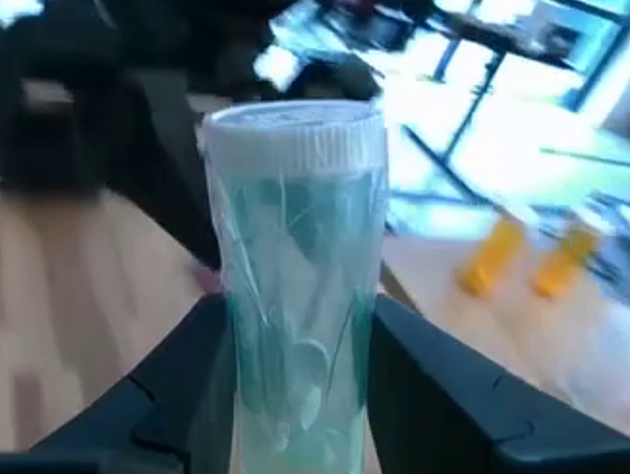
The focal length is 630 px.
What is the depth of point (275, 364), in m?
0.10
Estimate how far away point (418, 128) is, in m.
3.65
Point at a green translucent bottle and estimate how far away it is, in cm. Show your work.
Pixel: (292, 322)
Endpoints: (227, 306), (375, 294)
Span in the image = √((375 - 227)² + (306 - 294)²) = 148 px
True span ≈ 2.3 cm
Distance from the camera = focal length × true span / span in the image = 630 × 2.3 / 148 = 9.8 cm
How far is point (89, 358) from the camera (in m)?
0.44
